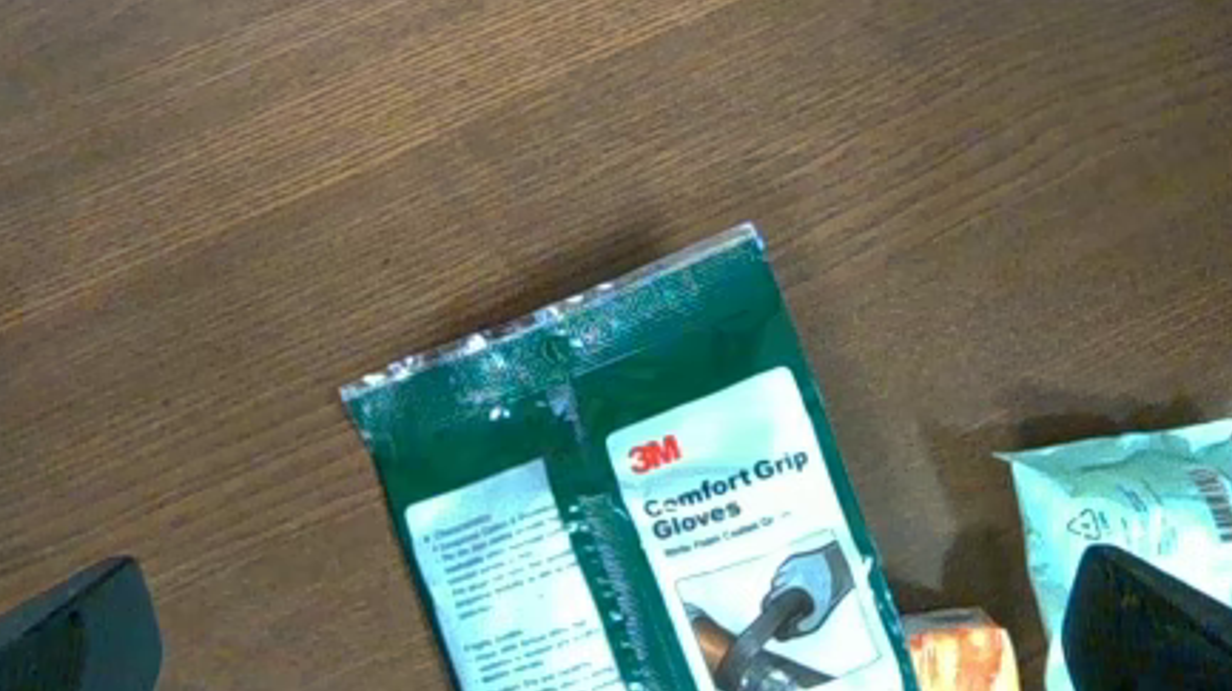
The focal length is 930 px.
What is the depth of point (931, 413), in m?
0.30
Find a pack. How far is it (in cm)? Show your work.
Pixel: (650, 578)
Edge pixels: (447, 655), (854, 501)
Size in the image = sqrt((854 - 447)**2 + (655 - 501)**2) = 435 px
Actual size ~ 13.2 cm
Distance from the camera = focal length * actual size / size in the image = 930 * 13.2 / 435 = 28.2 cm
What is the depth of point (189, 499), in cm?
30.1
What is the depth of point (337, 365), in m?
0.31
